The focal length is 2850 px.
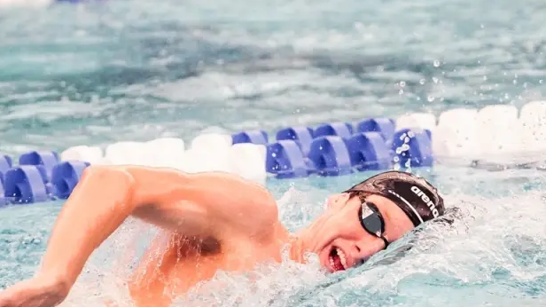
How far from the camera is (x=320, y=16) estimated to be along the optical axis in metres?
15.7

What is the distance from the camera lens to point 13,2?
1682 centimetres

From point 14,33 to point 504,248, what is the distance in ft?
24.7

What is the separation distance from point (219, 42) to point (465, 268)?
678 centimetres

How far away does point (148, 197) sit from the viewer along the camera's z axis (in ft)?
20.7

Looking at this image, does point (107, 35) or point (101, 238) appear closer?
point (101, 238)

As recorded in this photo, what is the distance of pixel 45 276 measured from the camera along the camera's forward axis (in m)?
5.75

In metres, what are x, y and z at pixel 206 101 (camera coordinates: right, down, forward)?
(-0.31, -0.24, 13.02)

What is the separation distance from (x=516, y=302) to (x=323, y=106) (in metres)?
4.91

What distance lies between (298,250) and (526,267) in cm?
123

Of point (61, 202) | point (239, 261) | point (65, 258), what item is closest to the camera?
point (65, 258)

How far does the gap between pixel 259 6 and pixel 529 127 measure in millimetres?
4618

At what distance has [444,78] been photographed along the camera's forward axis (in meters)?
13.4

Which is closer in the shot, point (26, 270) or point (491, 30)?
point (26, 270)

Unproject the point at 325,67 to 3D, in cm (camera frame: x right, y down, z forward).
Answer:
(26, -42, 1392)

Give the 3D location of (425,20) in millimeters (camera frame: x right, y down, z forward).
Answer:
(813, -709, 15268)

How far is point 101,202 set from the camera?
5.99m

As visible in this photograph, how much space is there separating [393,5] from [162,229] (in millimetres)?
9129

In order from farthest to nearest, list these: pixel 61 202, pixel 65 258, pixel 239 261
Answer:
pixel 61 202 → pixel 239 261 → pixel 65 258

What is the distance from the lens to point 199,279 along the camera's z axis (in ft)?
23.1

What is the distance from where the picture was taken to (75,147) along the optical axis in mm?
11527

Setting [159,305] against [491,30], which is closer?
[159,305]

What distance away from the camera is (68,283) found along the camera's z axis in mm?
5795
